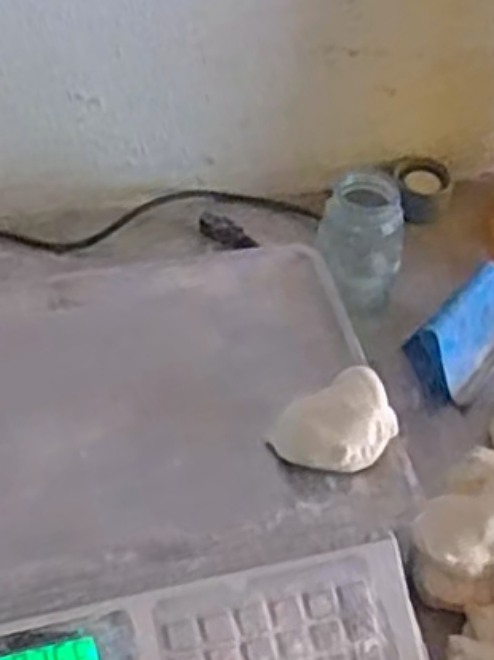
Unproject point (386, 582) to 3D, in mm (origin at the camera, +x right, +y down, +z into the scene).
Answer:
(88, 158, 566)

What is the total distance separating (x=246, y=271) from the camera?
0.695m

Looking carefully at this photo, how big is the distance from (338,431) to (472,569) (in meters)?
0.138

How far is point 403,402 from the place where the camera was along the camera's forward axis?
75.0cm

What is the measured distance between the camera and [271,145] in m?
0.878

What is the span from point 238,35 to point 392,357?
0.285 metres

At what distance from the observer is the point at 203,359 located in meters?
0.632

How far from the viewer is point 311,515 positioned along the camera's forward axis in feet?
1.818

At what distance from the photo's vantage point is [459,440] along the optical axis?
2.400ft

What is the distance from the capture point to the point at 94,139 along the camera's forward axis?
2.765 feet

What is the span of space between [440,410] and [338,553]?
0.736ft

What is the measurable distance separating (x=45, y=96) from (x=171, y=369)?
30.2 cm

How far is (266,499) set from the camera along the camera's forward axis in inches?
22.21

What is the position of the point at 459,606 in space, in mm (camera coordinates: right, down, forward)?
(146, 188, 612)

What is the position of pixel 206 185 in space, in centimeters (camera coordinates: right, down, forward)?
(-3.5, -12.5, 89.2)

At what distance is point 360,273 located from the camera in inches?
29.13
